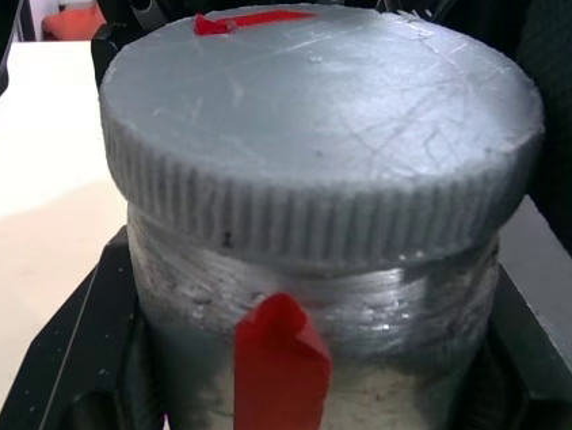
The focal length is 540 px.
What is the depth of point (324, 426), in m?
0.060
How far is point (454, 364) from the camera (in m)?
0.061
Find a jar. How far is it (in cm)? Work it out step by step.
Location: (321, 410)
Opposite edges: (133, 262), (496, 262)
Size in the image = 496 - 133 = 363 px
Real size ≈ 4.1 cm
Depth = focal length * real size / size in the image = 540 * 4.1 / 363 = 6.1 cm
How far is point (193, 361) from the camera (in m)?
0.061
